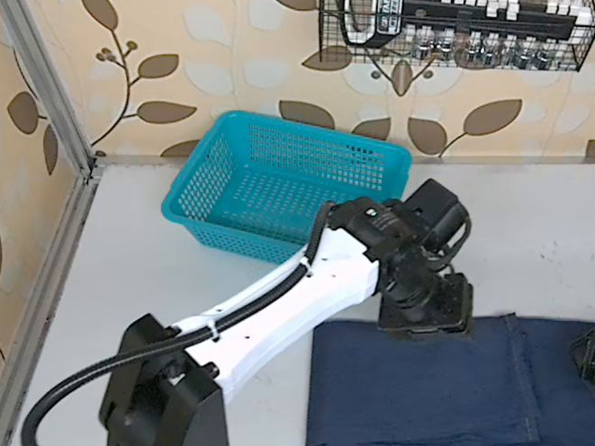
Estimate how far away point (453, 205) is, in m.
0.681
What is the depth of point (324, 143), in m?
1.142
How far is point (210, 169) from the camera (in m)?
1.121
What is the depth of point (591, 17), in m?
0.847
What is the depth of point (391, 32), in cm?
88.7
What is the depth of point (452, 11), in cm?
84.8
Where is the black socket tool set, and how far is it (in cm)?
(456, 21), 86.0 cm
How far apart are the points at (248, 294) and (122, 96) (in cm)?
76.2
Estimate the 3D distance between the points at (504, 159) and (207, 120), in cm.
55.2
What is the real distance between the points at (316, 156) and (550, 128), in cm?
43.4
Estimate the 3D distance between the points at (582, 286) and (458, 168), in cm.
32.0
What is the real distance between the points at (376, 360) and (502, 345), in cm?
18.5
